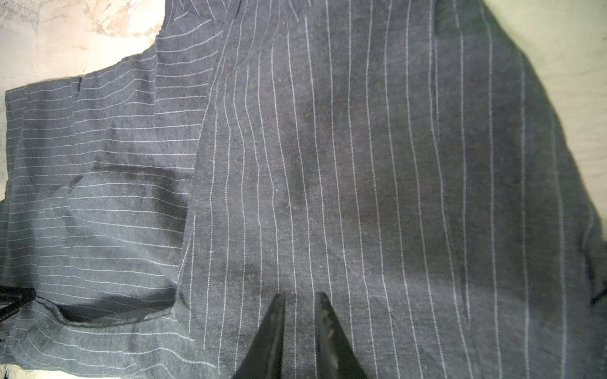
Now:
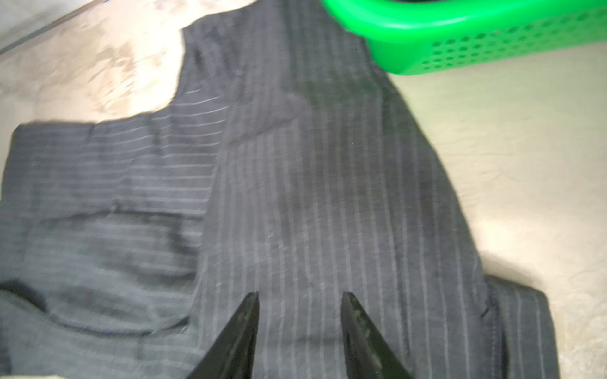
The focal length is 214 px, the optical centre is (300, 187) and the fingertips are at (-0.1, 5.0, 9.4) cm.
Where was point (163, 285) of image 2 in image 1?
[148, 253]
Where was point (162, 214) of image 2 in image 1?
[149, 170]
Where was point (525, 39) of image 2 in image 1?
out of view
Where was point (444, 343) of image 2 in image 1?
[525, 337]
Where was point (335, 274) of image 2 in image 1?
[360, 237]
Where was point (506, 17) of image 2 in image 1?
out of view
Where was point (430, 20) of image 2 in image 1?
out of view
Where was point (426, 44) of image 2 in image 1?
out of view
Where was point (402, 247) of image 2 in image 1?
[459, 204]
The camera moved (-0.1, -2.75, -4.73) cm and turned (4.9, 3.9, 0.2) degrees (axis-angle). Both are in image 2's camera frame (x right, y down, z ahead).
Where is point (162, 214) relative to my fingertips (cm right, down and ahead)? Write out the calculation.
Match in image 1: (149, 170)
Lens distortion: small
Without the rotation = (149, 170) rotated by (-4.9, -3.9, -0.2) degrees = (127, 189)
Parallax in x = 127 - 162 = -35 px
Pixels from centre = 127 - 300 = -173 px
Depth = (focal length · move right - pixels from centre · move ahead) / parallax = (214 · (-0.1) - (-173) · (-4.73)) / (-35) = (-21.4 - 818.29) / (-35) = -839.69 / (-35) = 24.0 cm
Right of the camera = (x - centre x) · depth / focal length = (162 - 300) · 24.0 / 214 = -15.5 cm
Down from the camera = (y - centre y) · depth / focal length = (214 - 187) · 24.0 / 214 = 3.0 cm
From the fingertips = (right, down, depth) - fingertips = (-15.5, 3.0, 24.0) - (-0.1, 5.0, 9.4) = (-15.4, -2.0, 14.6) cm
Between the fingers? no
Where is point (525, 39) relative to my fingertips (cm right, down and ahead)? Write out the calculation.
Match in image 1: out of view, so can't triangulate
Depth ≈ 13.1 cm
Right of the camera ≈ 13.9 cm
Down from the camera ≈ -8.5 cm
From the fingertips = (right, down, depth) - fingertips = (13.9, -8.5, 13.1) - (-0.1, 5.0, 9.4) = (14.0, -13.5, 3.7) cm
Between the fingers? no
